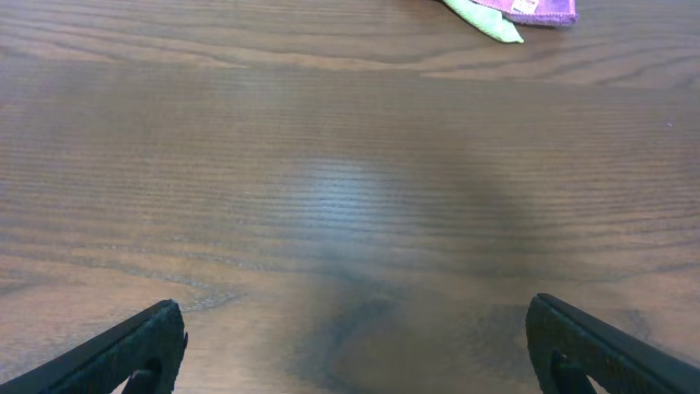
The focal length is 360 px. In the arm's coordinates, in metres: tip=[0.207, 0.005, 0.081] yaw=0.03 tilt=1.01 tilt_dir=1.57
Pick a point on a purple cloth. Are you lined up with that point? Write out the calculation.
Purple cloth: at (564, 15)
Spot straight below the gripper: (340, 370)
Error right in the picture ≈ 0.193 m
Error up in the picture ≈ 0.280 m
Picture right, in the arm's axes = (cos(yaw), sin(yaw)) = (cos(0.03), sin(0.03)) = (1.000, 0.030)
Picture up, in the arm's axes = (-sin(yaw), cos(yaw)) = (-0.030, 1.000)
Move = error right × picture right + error up × picture up = 0.193 × (1.000, 0.030) + 0.280 × (-0.030, 1.000) = (0.185, 0.286) m
New position = tip + move = (0.207, 0.005) + (0.185, 0.286) = (0.392, 0.291) m
Length of the move = √(0.185² + 0.286²) = 0.341 m
Lined up (within 0.02 m)? 0.341 ≥ 0.02, so no
